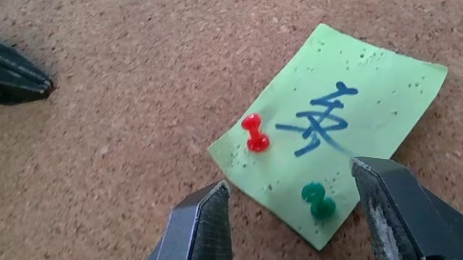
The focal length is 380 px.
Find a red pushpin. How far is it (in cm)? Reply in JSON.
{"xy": [255, 133], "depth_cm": 13.2}
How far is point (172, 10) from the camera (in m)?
0.174
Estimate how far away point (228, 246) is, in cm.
11.1
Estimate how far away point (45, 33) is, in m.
0.182
